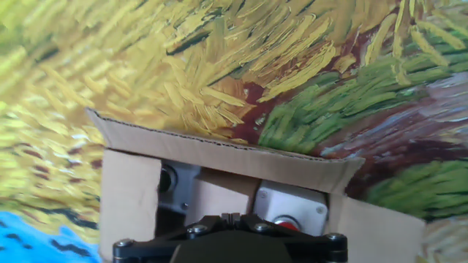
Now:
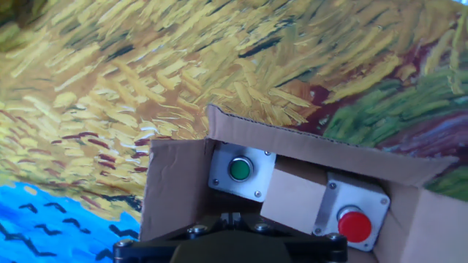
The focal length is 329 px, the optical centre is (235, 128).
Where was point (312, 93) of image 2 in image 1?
[246, 90]
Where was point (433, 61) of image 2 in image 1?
[374, 49]
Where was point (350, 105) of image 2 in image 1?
[286, 102]
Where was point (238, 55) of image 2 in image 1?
[166, 52]
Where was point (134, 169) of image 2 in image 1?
[68, 180]
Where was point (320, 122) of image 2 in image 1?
[256, 122]
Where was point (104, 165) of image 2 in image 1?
[39, 177]
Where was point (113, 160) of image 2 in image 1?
[48, 171]
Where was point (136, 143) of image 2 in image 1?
[68, 152]
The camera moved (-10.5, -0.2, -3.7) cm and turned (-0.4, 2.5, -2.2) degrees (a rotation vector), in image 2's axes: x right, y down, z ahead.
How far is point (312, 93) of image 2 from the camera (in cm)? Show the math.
Match in image 1: (246, 90)
Lens distortion: small
Without the rotation = (246, 90) rotated by (0.4, -2.5, 2.2) degrees = (233, 88)
Disparity in x = 233 - 312 = -79 px
Pixels from centre = 233 - 235 = -2 px
Depth = (focal length × move right - pixels from centre × move ahead) / disparity = (329 × (-10.5) - (-2) × (-3.7)) / (-79) = (-3454.5 - 7.4) / (-79) = -3461.9 / (-79) = 43.8 cm
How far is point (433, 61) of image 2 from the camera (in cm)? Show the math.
Match in image 1: (374, 49)
Lens distortion: small
Without the rotation = (374, 49) rotated by (0.4, -2.5, 2.2) degrees = (360, 53)
Disparity in x = 360 - 433 = -73 px
Pixels from centre = 360 - 235 = 125 px
Depth = (focal length × move right - pixels from centre × move ahead) / disparity = (329 × (-10.5) - 125 × (-3.7)) / (-73) = (-3454.5 - (-462.5)) / (-73) = -2992 / (-73) = 41.0 cm
